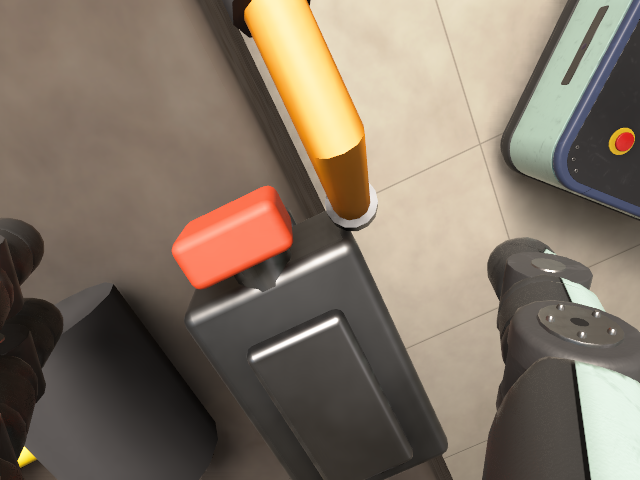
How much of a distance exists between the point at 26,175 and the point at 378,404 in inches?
8.50

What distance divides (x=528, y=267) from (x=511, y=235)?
1.031 meters

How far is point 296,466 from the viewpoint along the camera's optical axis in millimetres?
198

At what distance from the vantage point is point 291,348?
0.548ft

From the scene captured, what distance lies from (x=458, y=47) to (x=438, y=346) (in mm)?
770

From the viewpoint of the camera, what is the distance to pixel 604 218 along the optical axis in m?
1.074

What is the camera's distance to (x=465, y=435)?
4.217ft

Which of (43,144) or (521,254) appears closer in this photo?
(521,254)

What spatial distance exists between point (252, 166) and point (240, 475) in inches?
9.08

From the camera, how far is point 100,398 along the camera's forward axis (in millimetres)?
192

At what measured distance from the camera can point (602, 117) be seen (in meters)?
0.714

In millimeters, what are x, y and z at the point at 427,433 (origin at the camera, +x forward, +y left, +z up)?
(199, -52, -94)

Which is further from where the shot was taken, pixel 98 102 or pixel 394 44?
pixel 394 44

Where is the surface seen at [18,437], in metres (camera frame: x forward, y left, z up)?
(0.100, 0.074, -0.048)

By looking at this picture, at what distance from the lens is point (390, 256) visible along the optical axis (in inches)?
41.39

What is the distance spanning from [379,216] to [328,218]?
2.725ft

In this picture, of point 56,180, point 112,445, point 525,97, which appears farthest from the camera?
point 525,97

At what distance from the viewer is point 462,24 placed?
2.893ft

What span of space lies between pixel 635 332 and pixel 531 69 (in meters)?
1.018

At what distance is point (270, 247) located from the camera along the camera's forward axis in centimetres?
14.1

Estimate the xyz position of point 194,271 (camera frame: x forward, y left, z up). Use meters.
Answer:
(0.141, 0.043, -0.011)

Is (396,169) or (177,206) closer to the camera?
(177,206)

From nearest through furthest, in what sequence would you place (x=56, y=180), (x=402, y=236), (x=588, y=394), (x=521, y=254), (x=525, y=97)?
(x=588, y=394) < (x=521, y=254) < (x=56, y=180) < (x=525, y=97) < (x=402, y=236)
